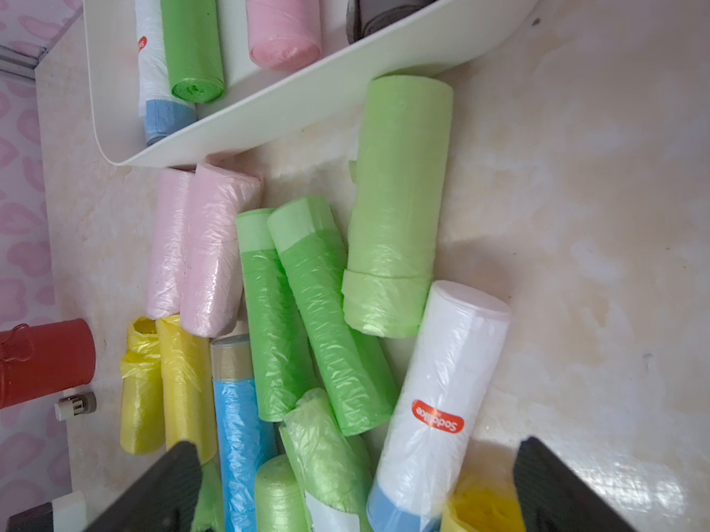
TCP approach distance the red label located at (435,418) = 75 millimeters
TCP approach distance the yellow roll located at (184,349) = 188 millimeters
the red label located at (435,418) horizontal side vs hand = Right
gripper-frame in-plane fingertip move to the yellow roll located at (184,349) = Left: 149 millimeters; down: 125 millimeters
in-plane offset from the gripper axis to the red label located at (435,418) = Right: 45 millimeters; down: 72 millimeters
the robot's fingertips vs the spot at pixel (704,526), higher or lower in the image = Higher
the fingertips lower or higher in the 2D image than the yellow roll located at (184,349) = Lower
